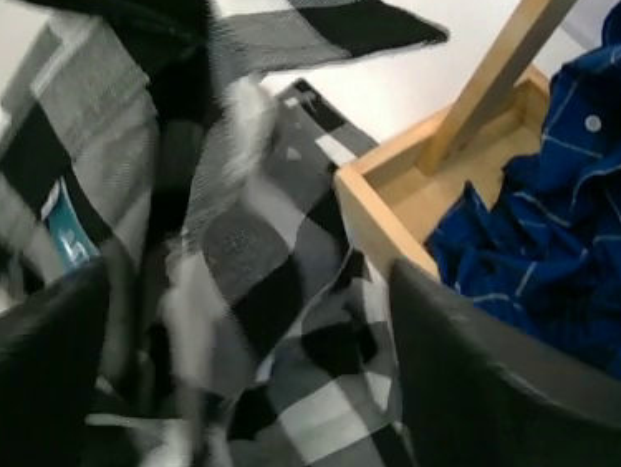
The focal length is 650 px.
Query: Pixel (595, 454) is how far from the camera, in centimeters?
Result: approx. 6.1 cm
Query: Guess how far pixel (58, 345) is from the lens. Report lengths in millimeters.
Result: approx. 109 mm
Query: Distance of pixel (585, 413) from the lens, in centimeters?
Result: approx. 7.4 cm
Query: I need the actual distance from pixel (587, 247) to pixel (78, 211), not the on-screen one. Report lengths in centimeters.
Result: approx. 41.9 cm
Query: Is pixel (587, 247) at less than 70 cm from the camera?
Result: yes
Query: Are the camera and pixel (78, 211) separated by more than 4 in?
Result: yes
